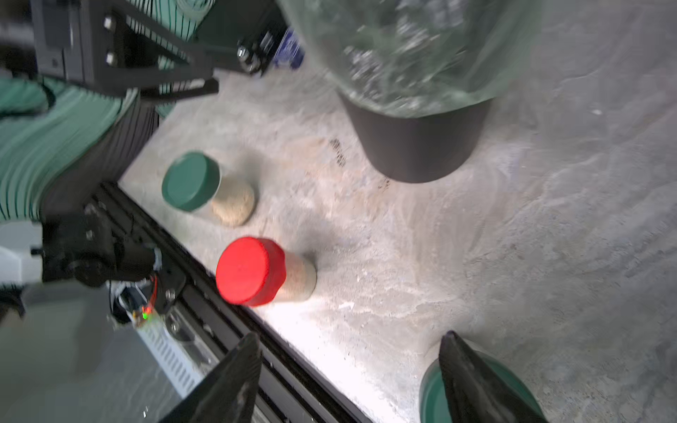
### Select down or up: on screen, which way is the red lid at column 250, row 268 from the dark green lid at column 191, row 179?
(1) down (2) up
1

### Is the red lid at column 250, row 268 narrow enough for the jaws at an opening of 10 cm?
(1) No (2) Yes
2

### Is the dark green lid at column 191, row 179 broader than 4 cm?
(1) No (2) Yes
2

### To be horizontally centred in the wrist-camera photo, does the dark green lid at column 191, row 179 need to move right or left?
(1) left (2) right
2

